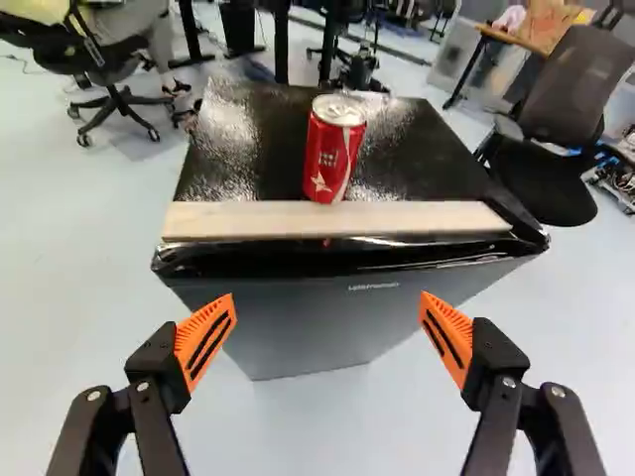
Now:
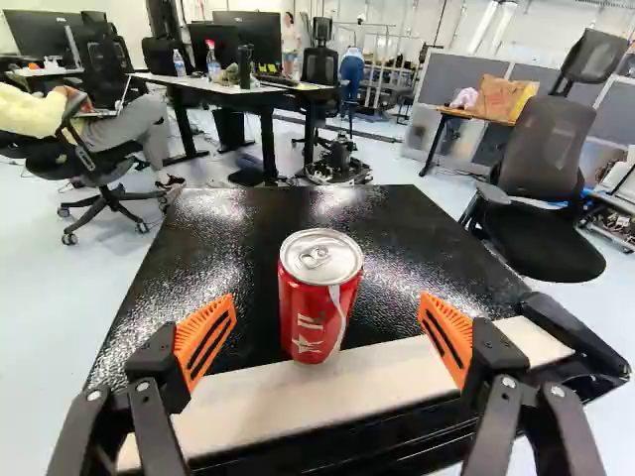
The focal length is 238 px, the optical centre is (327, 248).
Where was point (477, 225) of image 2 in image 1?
[486, 163]
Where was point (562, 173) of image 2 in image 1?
[583, 116]
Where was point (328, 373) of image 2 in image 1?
[336, 211]
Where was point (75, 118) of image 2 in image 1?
[82, 4]
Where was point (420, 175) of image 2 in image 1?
[443, 107]
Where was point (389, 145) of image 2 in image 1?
[416, 67]
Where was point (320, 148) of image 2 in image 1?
[339, 62]
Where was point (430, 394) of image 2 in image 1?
[401, 231]
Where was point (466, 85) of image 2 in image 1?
[516, 2]
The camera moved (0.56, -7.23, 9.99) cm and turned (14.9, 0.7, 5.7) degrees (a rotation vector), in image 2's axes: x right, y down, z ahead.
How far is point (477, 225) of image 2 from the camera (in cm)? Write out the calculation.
In image 1: (486, 163)
Lens distortion: small
With the camera's turn undone = (486, 163) rotated by (-14.9, -0.7, -5.7) degrees = (467, 215)
Shift in x = 467 - 477 = -10 px
Pixels from centre = 467 - 327 = 140 px
Depth = (focal length * move right - pixels from centre * move ahead) / shift = (238 * 0.56 - 140 * 9.99) / (-10) = (133.28 - 1398.6) / (-10) = -1265.32 / (-10) = 126.5 cm
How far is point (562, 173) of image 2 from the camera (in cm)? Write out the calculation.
In image 1: (583, 116)
Lens distortion: too large to triangulate
Depth by eye: about 113.4 cm
